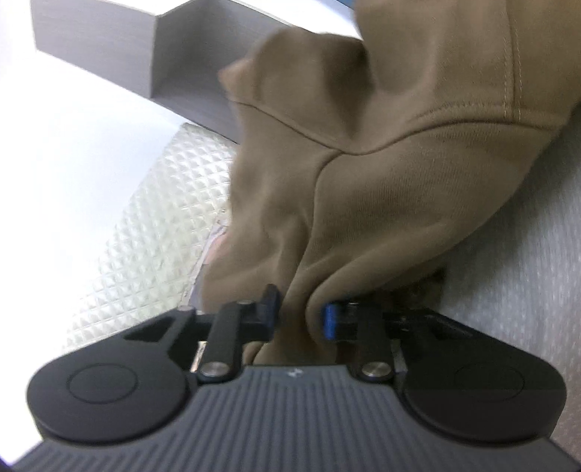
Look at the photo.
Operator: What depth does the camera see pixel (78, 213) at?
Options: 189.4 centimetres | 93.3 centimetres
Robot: 93.3 centimetres
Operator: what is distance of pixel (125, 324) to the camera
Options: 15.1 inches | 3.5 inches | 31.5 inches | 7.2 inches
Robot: 31.5 inches
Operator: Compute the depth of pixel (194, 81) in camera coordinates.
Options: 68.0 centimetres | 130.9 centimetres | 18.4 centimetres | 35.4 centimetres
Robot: 130.9 centimetres
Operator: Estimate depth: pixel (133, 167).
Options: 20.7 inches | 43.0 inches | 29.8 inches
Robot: 43.0 inches
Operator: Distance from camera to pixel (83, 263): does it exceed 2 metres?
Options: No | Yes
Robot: No
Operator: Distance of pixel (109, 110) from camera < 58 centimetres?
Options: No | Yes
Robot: No
